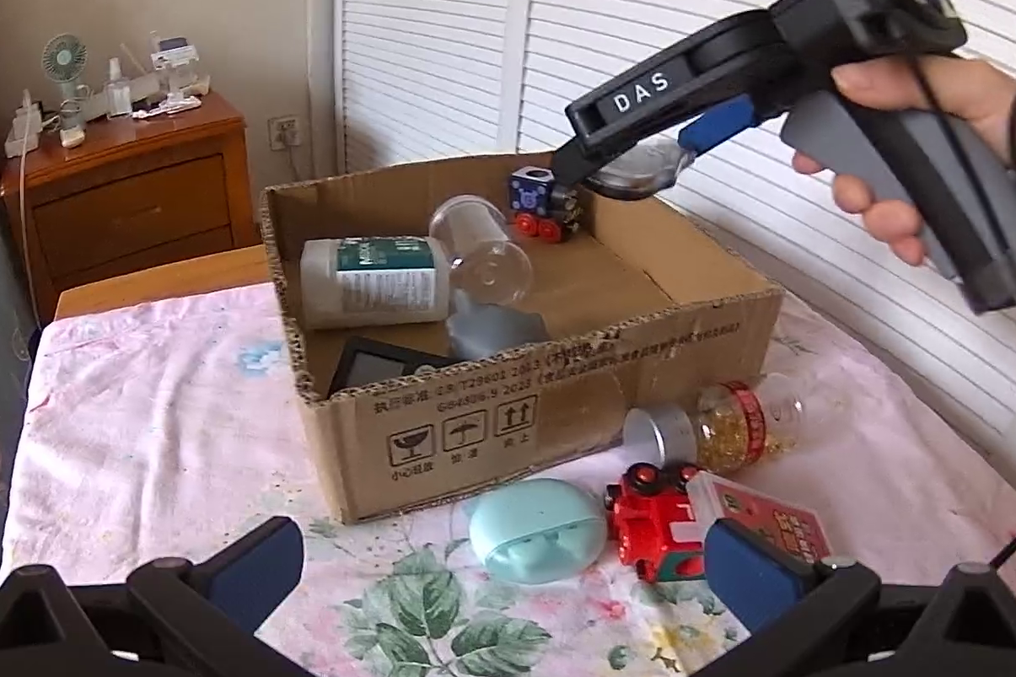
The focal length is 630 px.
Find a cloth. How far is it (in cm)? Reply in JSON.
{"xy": [174, 400], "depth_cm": 33.7}
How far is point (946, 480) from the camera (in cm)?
31.4
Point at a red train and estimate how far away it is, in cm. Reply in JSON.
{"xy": [655, 526], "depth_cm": 26.1}
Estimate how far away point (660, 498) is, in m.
0.269
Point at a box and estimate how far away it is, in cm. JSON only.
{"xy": [554, 416], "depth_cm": 29.1}
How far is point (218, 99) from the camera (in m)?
1.115
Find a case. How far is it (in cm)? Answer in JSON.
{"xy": [537, 534], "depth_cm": 25.9}
